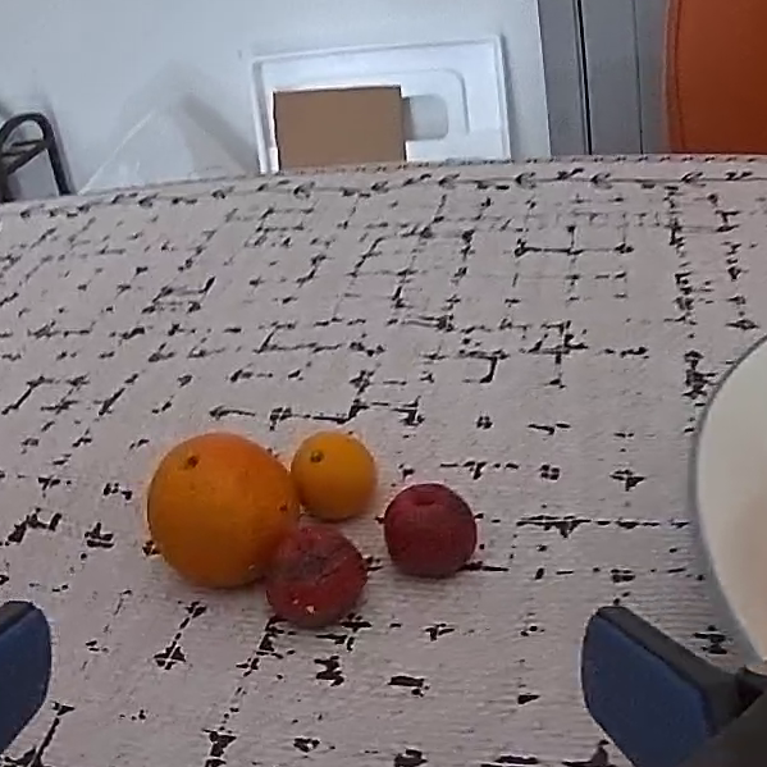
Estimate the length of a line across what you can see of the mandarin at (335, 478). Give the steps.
Physical size ≈ 2.5 cm
Edge pixels: (323, 432), (347, 519)
Size in pixels = sqrt((347 - 323)^2 + (519 - 432)^2) = 90 px
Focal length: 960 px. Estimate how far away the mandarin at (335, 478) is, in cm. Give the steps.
Distance from the camera = focal length * physical size / size in pixels = 960 * 2.5 / 90 = 26.7 cm
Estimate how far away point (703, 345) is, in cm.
30.9
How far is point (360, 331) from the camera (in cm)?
35.4
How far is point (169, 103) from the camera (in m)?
1.832
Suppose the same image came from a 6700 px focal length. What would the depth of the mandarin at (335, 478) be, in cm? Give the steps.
Distance from the camera = focal length * physical size / size in pixels = 6700 * 2.5 / 90 = 186.1 cm
